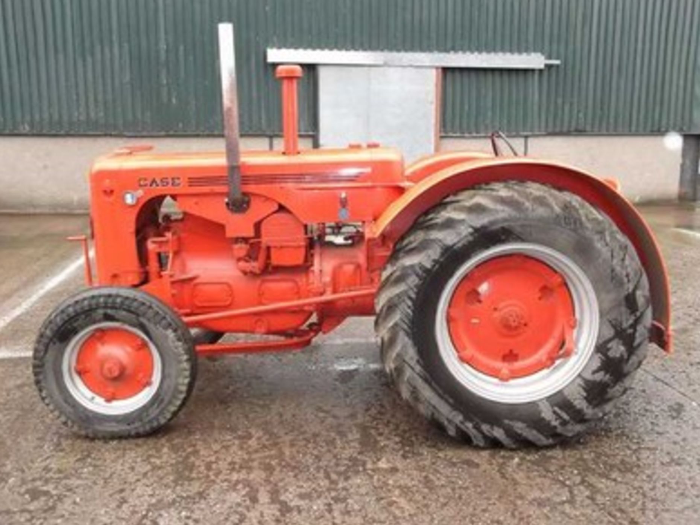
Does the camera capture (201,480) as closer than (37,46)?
Yes

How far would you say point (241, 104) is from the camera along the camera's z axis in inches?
396

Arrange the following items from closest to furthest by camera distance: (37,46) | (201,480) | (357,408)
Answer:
1. (201,480)
2. (357,408)
3. (37,46)

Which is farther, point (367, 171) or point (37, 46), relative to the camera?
point (37, 46)

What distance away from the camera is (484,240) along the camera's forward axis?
2.99 metres

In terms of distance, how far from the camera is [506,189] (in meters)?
3.06

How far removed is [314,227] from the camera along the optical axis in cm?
351

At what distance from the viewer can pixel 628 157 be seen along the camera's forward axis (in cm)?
1096

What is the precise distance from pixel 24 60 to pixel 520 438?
9044 millimetres

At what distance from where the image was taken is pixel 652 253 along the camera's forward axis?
3.33 meters

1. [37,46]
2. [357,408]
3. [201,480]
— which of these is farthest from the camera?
[37,46]

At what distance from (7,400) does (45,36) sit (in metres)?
7.32

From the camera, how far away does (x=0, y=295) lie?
19.4 ft

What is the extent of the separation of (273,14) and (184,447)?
7839 mm

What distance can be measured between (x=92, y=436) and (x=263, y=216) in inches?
50.4

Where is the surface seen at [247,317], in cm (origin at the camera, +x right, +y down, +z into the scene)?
(-50, 27, 347)

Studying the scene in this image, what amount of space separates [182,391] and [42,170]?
7.92m

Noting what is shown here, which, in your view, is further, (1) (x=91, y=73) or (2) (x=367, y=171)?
(1) (x=91, y=73)

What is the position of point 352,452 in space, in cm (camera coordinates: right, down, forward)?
(1, 84, 314)

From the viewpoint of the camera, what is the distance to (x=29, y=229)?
8.94 metres

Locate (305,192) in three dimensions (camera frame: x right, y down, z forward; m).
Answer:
(-0.21, -0.33, 3.35)

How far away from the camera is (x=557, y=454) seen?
309 cm

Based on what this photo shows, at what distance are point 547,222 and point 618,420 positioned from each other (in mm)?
1127
